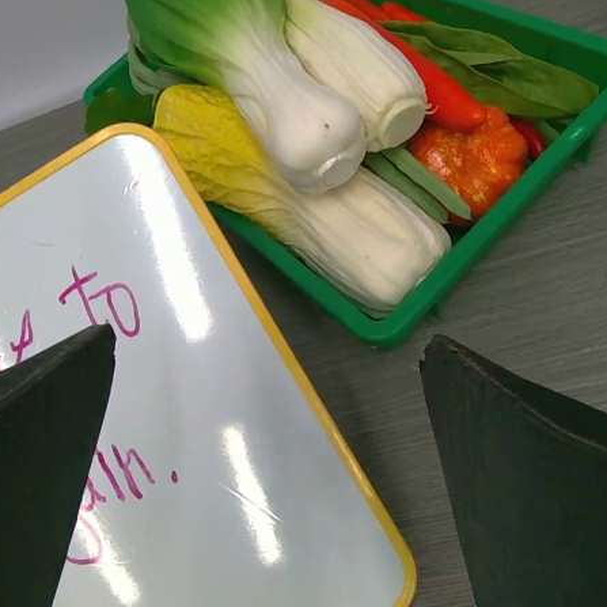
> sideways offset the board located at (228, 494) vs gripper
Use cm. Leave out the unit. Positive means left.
2.0
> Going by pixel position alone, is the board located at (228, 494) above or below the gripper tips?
below
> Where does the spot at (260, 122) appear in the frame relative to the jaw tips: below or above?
above
